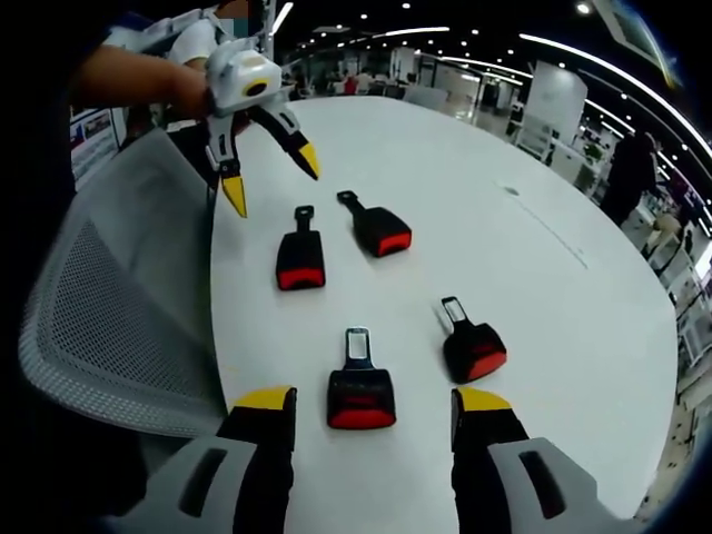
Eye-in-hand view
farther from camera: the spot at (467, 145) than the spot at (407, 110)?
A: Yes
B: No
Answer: B
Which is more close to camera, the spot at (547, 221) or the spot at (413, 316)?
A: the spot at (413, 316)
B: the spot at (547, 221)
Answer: A
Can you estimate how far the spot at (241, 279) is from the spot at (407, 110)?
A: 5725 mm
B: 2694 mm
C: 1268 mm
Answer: C
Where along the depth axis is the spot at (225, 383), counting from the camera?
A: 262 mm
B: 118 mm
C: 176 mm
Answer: C
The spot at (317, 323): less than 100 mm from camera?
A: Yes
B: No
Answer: B
